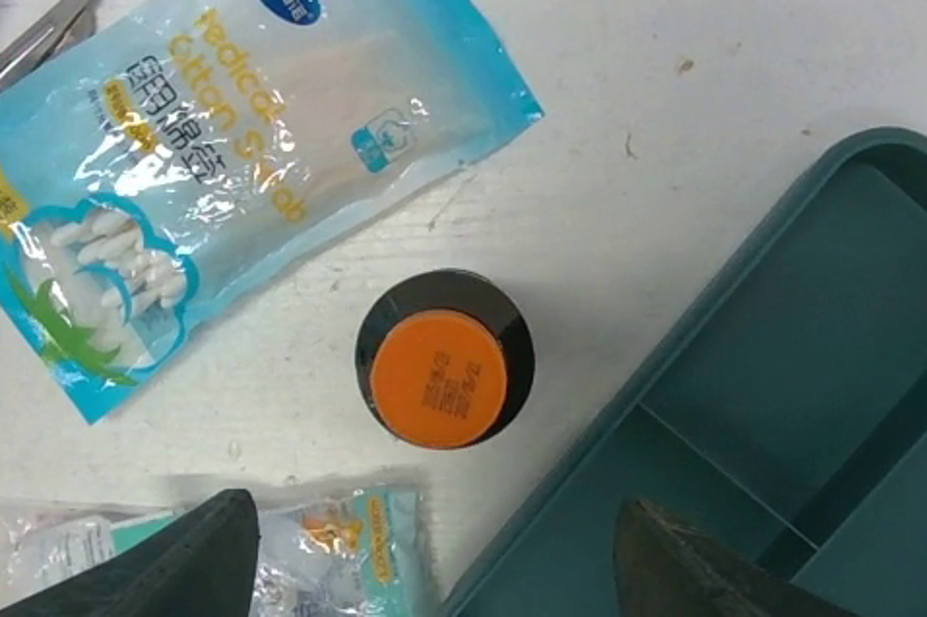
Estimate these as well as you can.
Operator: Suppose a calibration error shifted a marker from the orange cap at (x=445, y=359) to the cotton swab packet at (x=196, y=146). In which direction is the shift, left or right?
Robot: left
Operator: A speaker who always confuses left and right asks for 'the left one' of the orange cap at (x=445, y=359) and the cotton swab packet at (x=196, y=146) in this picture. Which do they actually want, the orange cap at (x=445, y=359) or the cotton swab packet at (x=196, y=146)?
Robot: the orange cap
